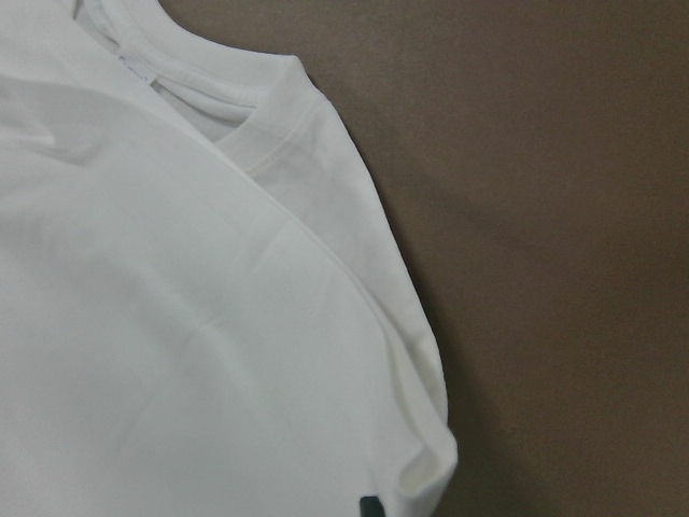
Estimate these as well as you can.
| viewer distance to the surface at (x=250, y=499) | 0.227m |
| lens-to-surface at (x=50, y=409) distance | 0.267m |
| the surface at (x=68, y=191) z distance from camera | 0.272m |
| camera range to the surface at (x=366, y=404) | 0.188m |
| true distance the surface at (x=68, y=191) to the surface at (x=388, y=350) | 0.201m |
